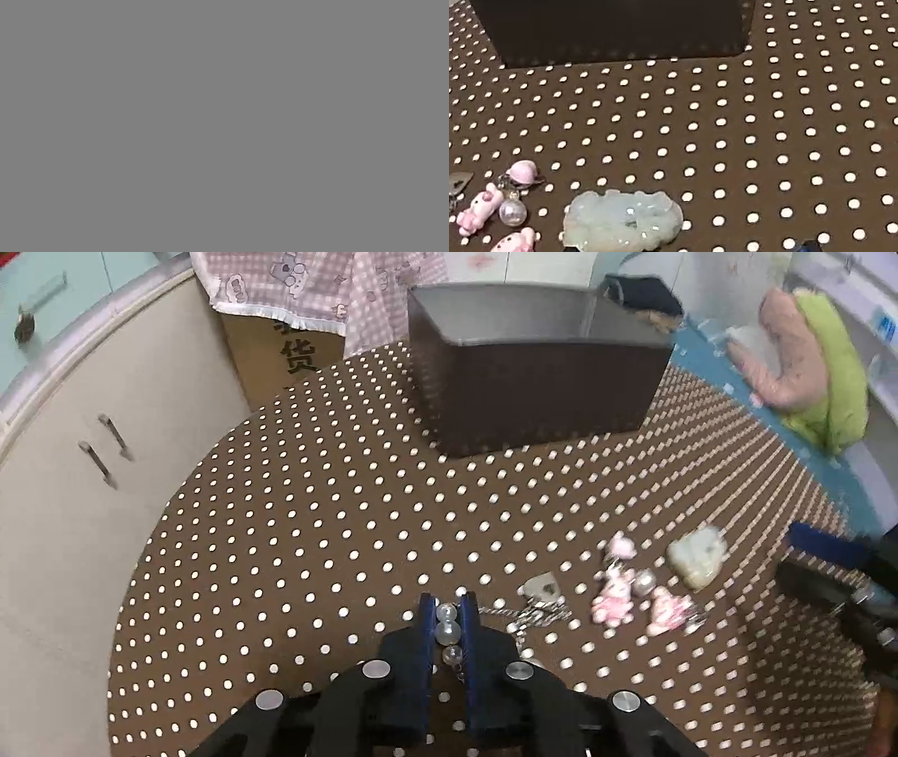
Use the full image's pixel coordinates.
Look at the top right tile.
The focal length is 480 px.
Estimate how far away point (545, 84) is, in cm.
24.2
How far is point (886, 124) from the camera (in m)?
0.177
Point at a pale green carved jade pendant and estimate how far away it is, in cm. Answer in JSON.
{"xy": [622, 224], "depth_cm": 16.4}
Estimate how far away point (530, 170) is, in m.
0.191
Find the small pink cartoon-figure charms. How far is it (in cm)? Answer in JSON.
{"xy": [480, 211], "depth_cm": 18.1}
